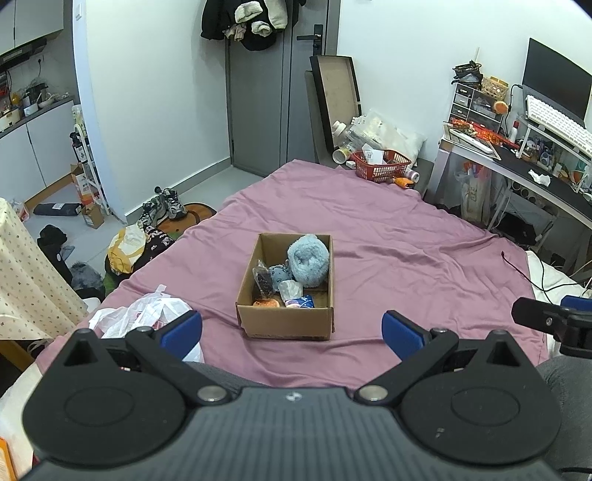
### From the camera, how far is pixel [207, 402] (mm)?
about 56 millimeters

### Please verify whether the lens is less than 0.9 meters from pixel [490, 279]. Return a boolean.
true

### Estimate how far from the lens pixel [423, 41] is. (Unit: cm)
about 83.9 centimeters

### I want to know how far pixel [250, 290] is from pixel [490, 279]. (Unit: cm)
about 59.8 centimeters

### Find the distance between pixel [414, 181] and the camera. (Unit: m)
about 0.947 meters

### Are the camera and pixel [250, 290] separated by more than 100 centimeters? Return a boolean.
false

